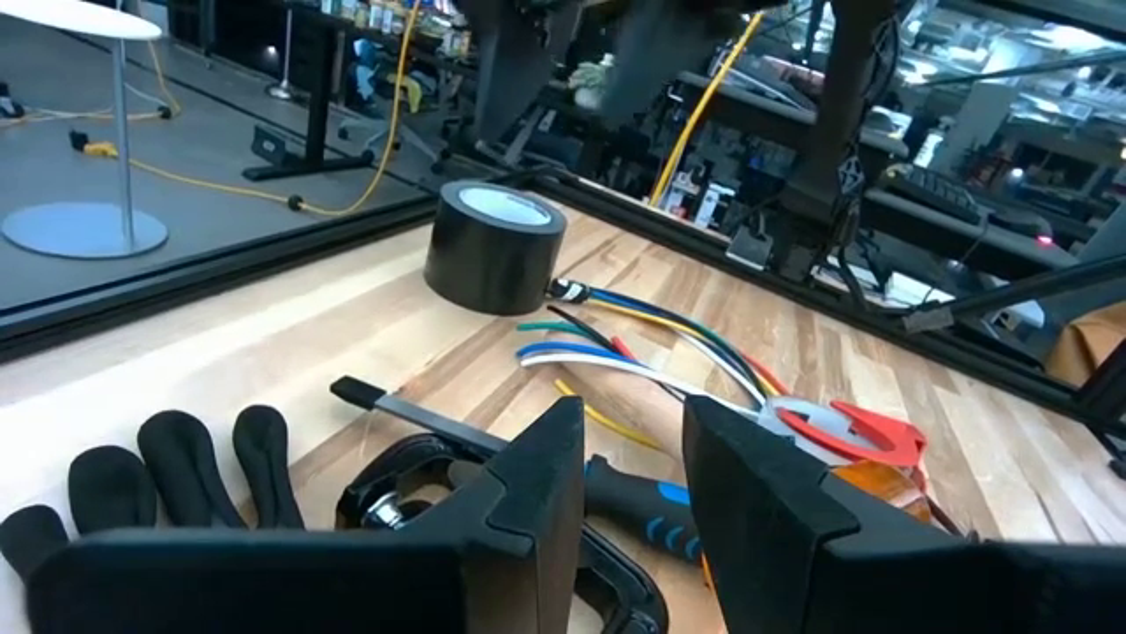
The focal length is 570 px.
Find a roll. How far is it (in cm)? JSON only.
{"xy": [498, 229], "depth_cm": 42.2}
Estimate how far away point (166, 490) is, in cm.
22.0
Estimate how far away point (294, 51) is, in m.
3.840
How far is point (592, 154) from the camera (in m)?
2.287
